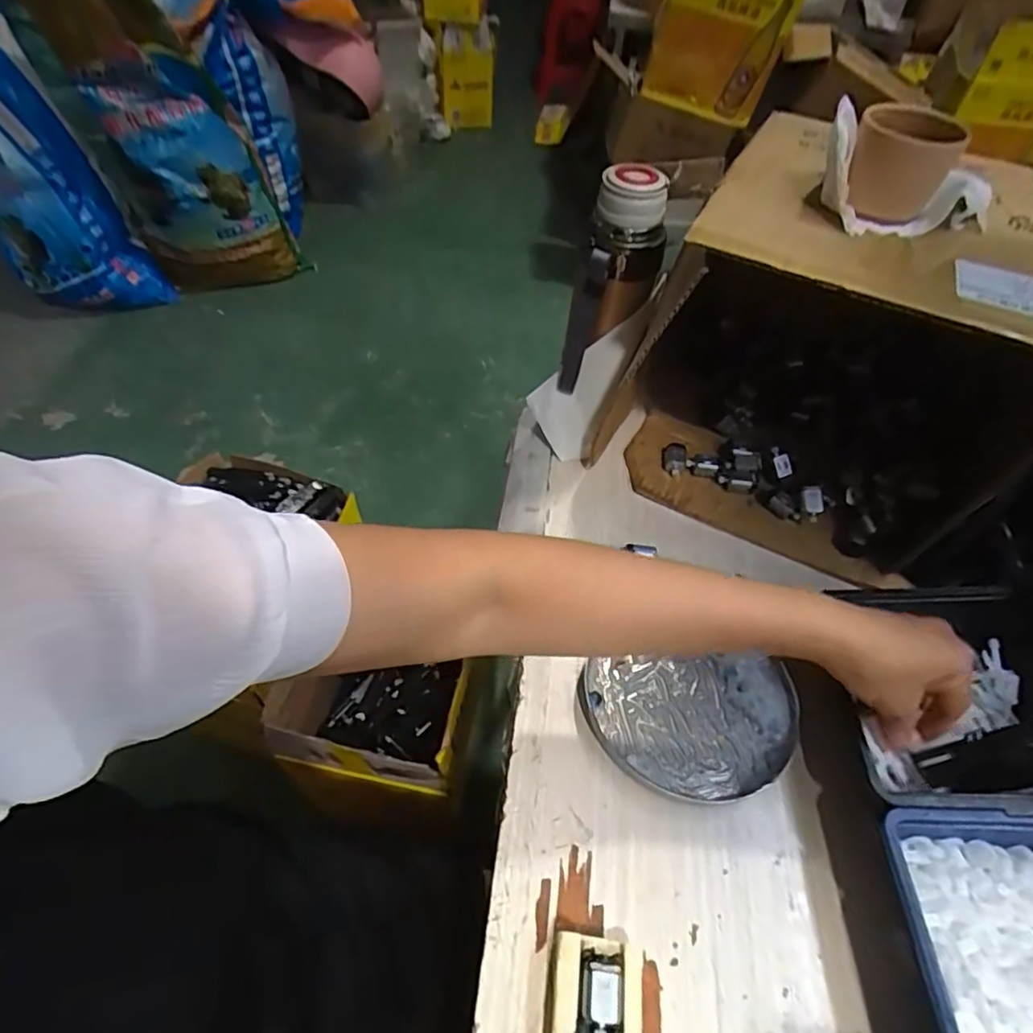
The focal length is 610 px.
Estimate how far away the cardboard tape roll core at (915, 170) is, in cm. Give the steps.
Opposite edges: (855, 143), (968, 143)
Physical span ~ 7.4 cm
Span in pixels = 968 - 855 = 113 px
Depth = focal length * physical span / span in pixels = 610 * 7.4 / 113 = 39.9 cm
